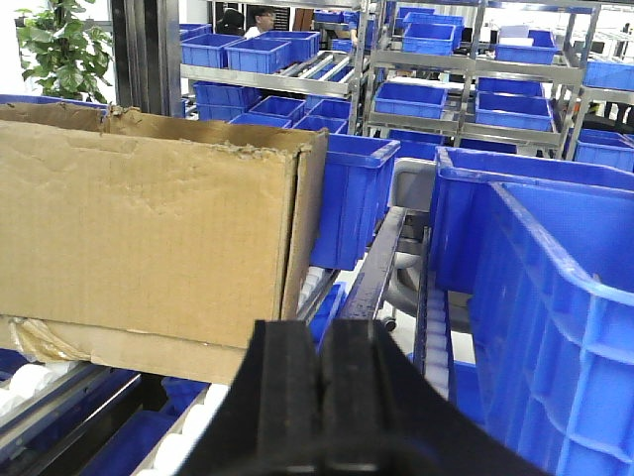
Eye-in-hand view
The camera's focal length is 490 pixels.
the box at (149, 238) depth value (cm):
38.9
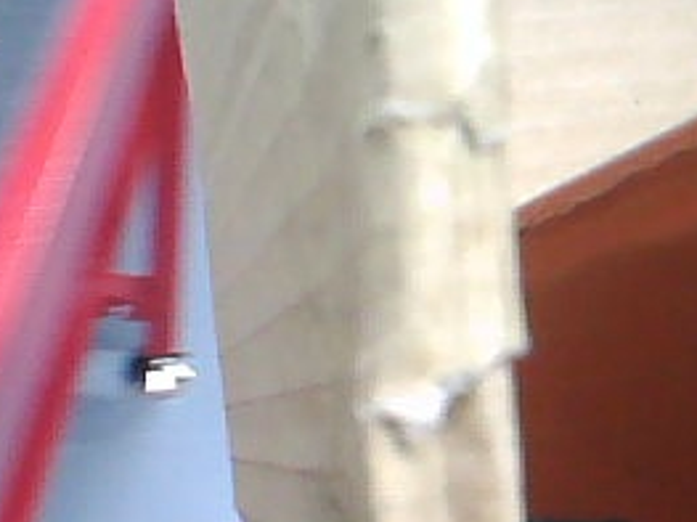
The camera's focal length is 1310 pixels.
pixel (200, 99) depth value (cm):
20.6
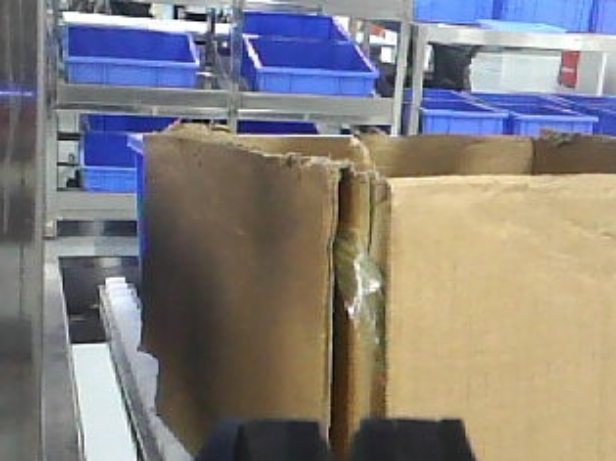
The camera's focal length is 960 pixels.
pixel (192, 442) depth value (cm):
55.0
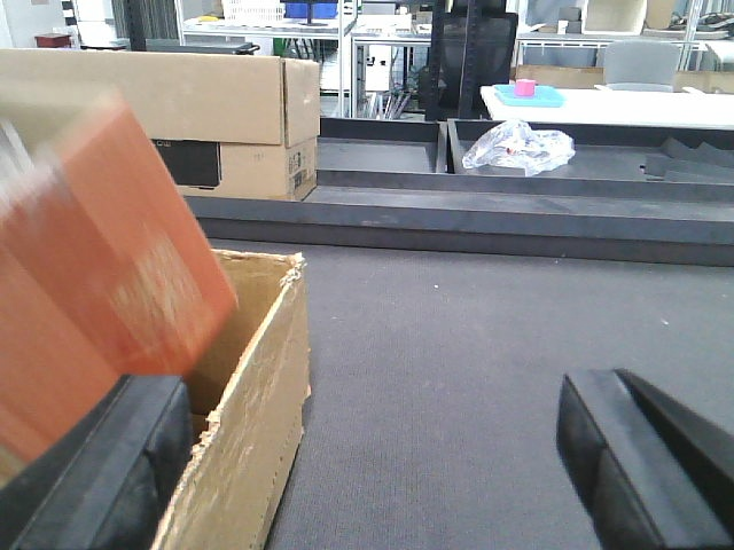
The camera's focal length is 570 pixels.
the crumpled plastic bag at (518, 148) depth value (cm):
153.9
